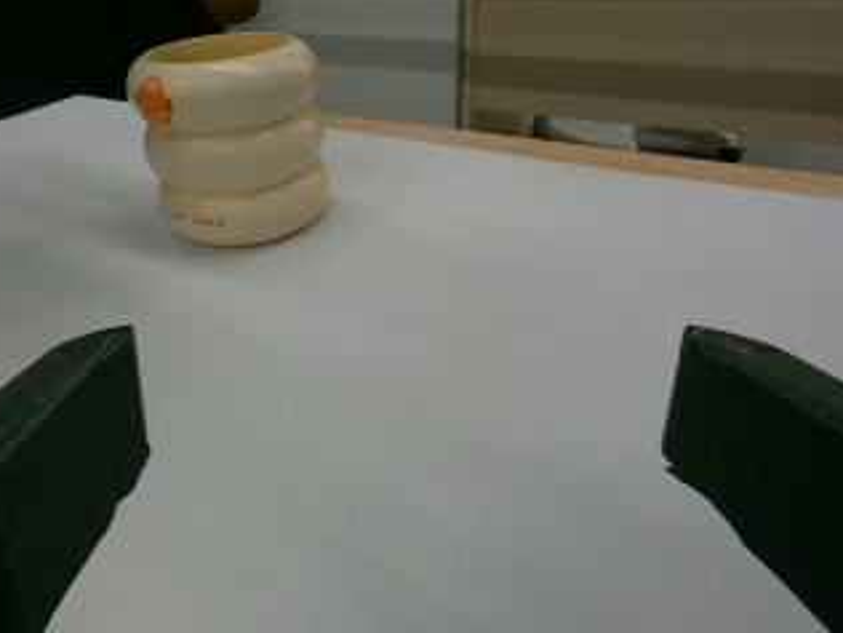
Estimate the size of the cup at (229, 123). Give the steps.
True size ≈ 12.5 cm
Endpoints: (215, 37), (250, 245)
Size in pixels = √((250 − 215)² + (245 − 37)²) = 211 px
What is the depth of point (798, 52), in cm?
109.7
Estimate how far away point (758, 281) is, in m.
0.27
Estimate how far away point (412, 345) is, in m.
0.25
